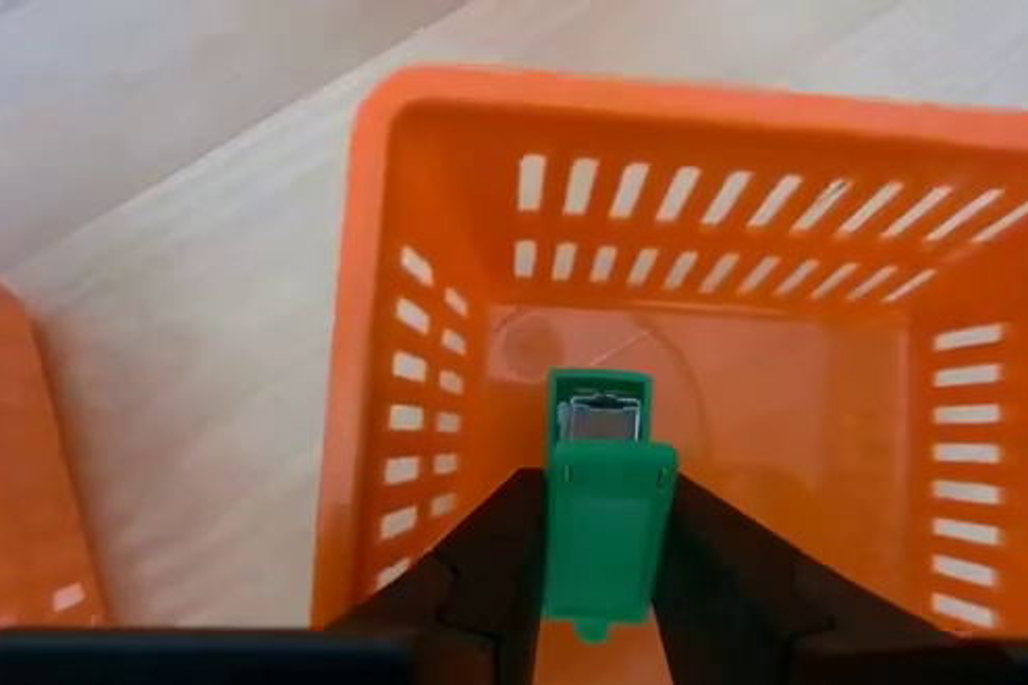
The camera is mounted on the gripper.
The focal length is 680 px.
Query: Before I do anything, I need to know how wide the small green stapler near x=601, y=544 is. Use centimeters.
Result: 1.7 centimeters
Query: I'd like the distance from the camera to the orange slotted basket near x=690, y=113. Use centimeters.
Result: 8.0 centimeters
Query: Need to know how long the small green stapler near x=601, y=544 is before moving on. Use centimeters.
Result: 4.1 centimeters
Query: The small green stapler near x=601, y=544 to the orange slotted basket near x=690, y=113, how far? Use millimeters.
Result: 57 millimeters
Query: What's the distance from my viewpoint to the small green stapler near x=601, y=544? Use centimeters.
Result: 9.4 centimeters
